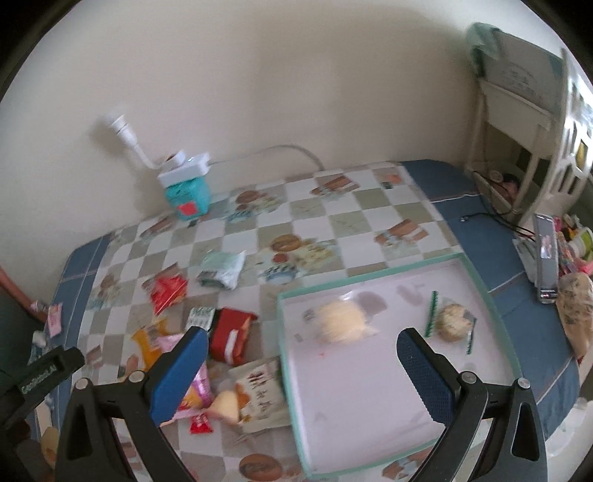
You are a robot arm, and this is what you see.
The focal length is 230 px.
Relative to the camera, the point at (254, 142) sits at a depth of 435 mm.
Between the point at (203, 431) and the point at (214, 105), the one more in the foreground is the point at (203, 431).
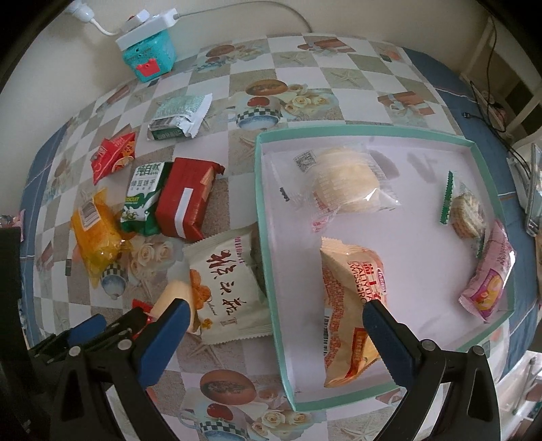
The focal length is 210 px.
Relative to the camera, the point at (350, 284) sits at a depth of 128 mm.
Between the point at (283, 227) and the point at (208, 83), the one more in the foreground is the point at (283, 227).
